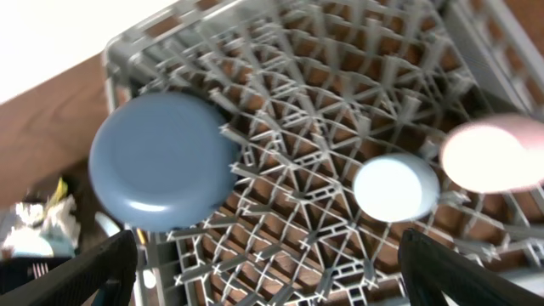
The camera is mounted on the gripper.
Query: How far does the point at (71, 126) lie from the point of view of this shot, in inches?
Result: Close to 22.0 in.
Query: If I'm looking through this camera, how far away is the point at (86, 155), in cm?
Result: 53.0 cm from the camera.
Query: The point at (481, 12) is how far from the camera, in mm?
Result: It's 302 mm away.
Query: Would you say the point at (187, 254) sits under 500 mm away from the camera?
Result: Yes
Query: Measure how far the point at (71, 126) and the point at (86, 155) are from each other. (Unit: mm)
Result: Around 81 mm, point to point.
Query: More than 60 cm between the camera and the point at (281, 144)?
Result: No
